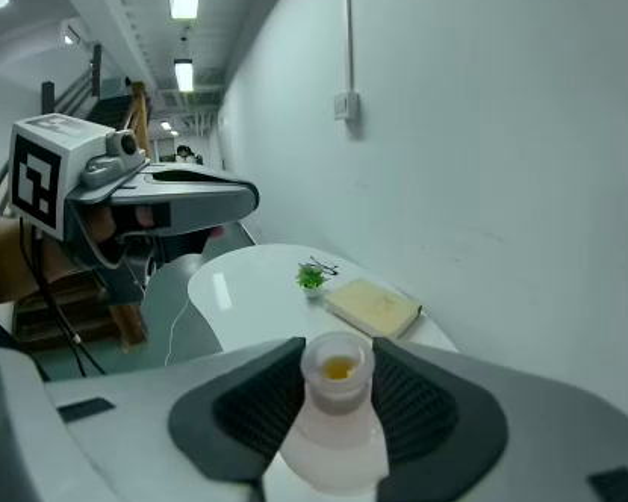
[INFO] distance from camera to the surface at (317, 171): 995 millimeters
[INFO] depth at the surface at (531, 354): 356 millimeters
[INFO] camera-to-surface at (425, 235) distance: 554 millimeters
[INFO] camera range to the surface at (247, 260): 963 millimeters
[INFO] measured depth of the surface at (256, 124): 1696 millimeters
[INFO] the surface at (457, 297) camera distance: 509 millimeters
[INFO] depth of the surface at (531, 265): 332 millimeters
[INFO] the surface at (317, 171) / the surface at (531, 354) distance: 989 millimeters
